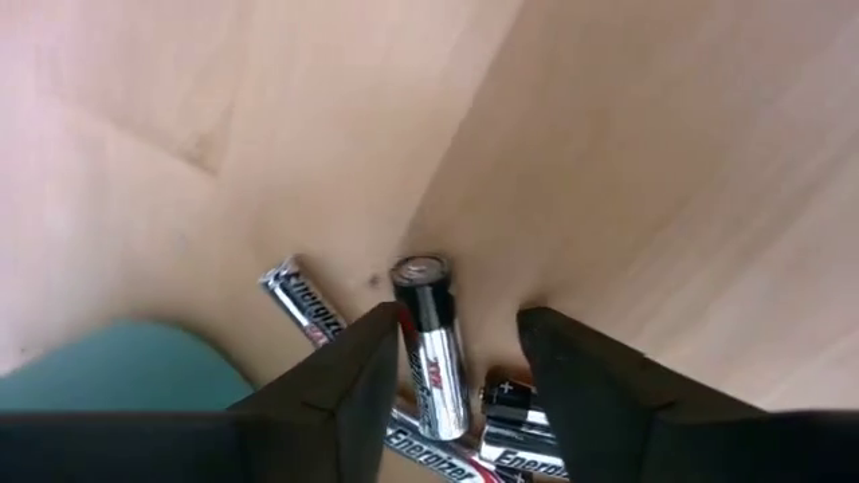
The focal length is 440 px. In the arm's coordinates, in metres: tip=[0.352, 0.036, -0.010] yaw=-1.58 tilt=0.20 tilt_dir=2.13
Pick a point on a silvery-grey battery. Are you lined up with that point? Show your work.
Silvery-grey battery: pixel (419, 273)
Spot straight below the gripper: (473, 321)
Error right in the image ≈ -0.011 m
Error up in the image ≈ 0.020 m
Image right, in the arm's axes = (cos(yaw), sin(yaw)) = (cos(-1.58), sin(-1.58)) = (-0.009, -1.000)
Image up, in the arm's axes = (-sin(yaw), cos(yaw)) = (1.000, -0.009)
Move = error right × image right + error up × image up = -0.011 × (-0.009, -1.000) + 0.020 × (1.000, -0.009) = (0.020, 0.011) m
New position = tip + move = (0.352, 0.036) + (0.020, 0.011) = (0.372, 0.047) m
Distance to move = √(0.020² + 0.011²) = 0.023 m
Lined up (within 0.02 m)? 0.023 ≥ 0.02, so no
